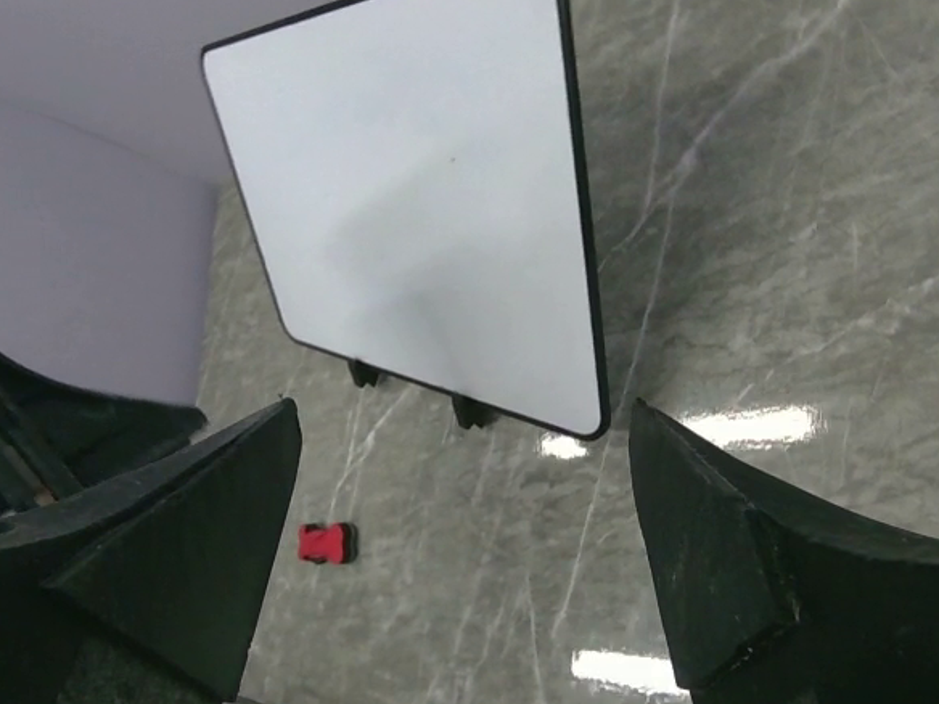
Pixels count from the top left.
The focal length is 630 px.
gap fingertips the glossy whiteboard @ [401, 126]: 33 cm
